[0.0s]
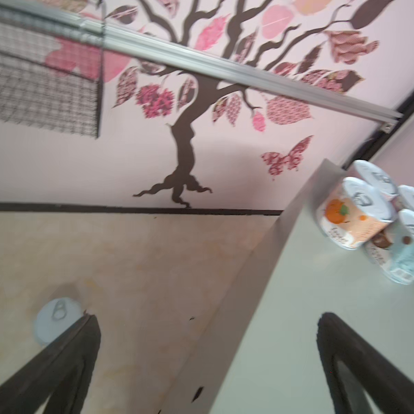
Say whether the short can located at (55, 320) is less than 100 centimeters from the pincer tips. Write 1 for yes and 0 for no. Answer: 1
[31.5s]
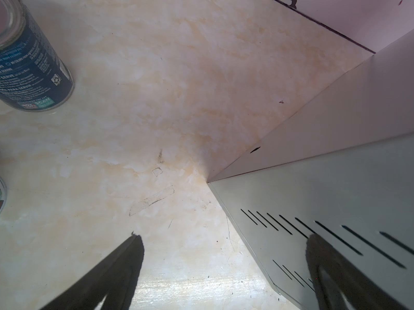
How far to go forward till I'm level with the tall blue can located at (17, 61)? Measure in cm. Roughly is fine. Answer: 13 centimeters
